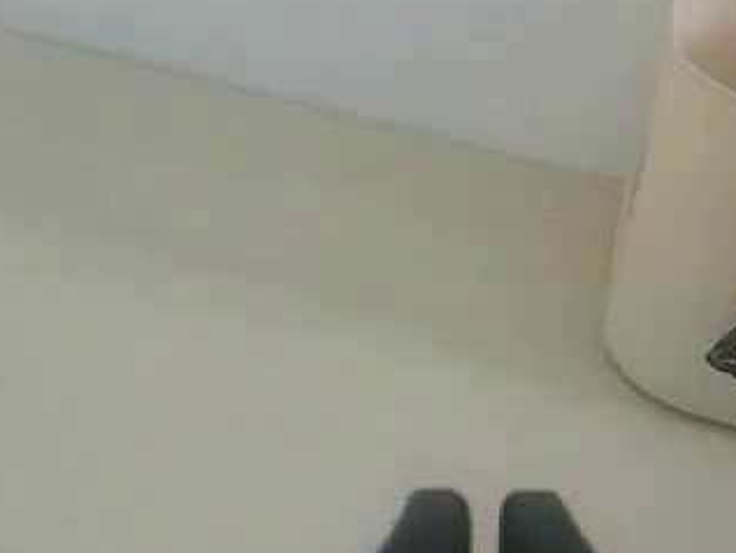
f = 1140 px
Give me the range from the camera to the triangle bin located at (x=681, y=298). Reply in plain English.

The distance between the lens and the triangle bin located at (x=681, y=298) is 45.0 cm.

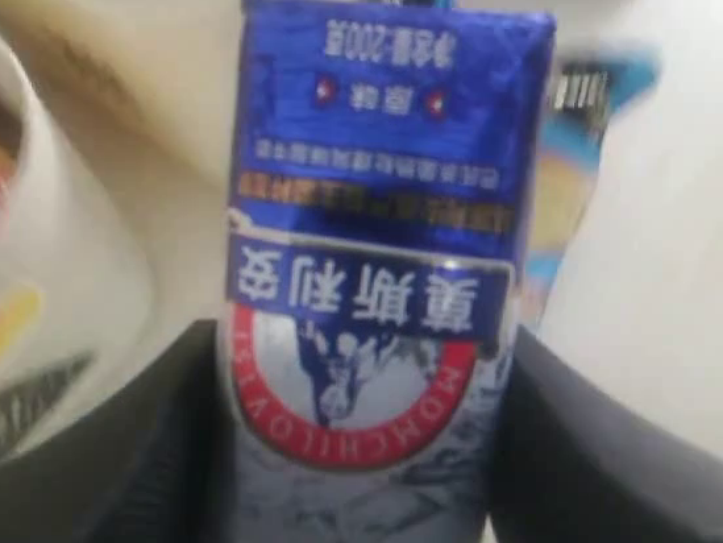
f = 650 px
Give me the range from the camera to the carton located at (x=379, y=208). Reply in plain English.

The distance between the lens and the carton located at (x=379, y=208) is 8.6 cm.

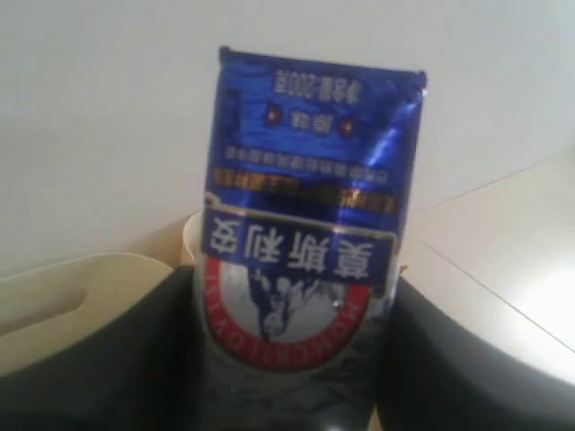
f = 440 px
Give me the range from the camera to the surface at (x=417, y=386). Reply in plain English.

The distance between the lens and the surface at (x=417, y=386) is 7.4 cm.

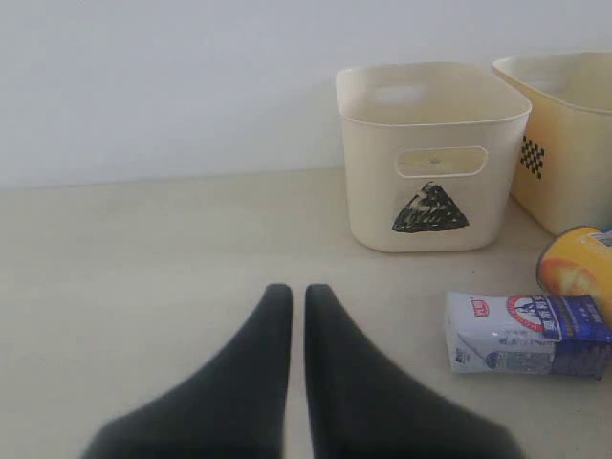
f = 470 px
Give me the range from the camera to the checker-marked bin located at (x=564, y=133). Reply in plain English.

The distance between the lens and the checker-marked bin located at (x=564, y=133) is 44.5 cm.

